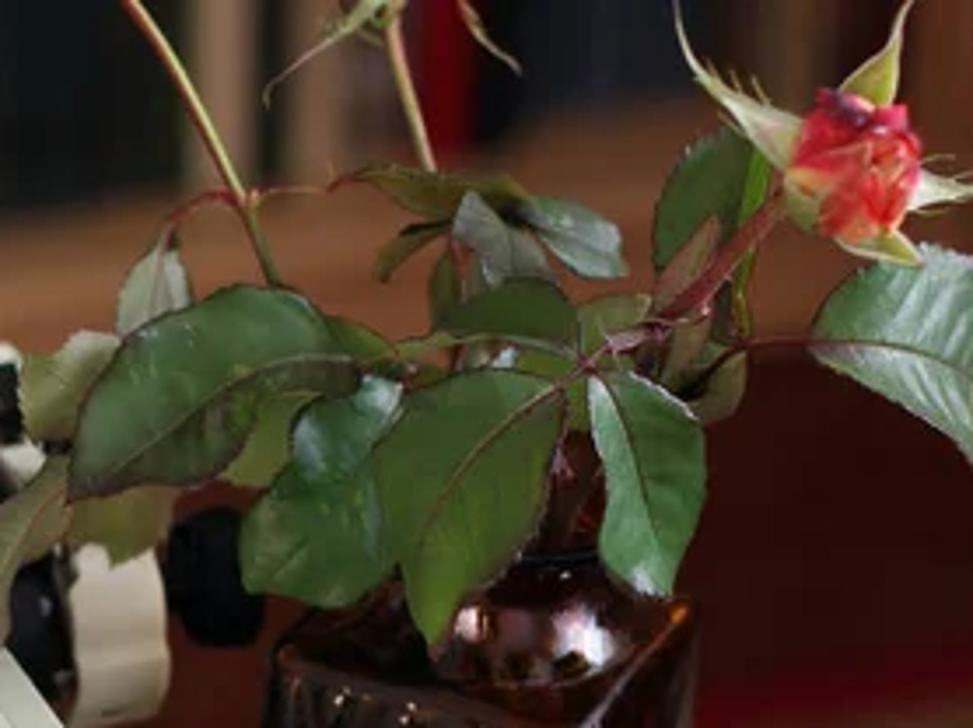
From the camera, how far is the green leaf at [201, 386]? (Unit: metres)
0.872 metres
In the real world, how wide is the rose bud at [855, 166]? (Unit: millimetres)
27 millimetres
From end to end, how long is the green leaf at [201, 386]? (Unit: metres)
0.057 metres
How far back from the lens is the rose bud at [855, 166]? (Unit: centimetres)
78.7 centimetres
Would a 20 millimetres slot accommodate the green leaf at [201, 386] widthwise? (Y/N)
N
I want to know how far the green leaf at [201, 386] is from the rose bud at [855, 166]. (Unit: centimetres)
14.7 centimetres
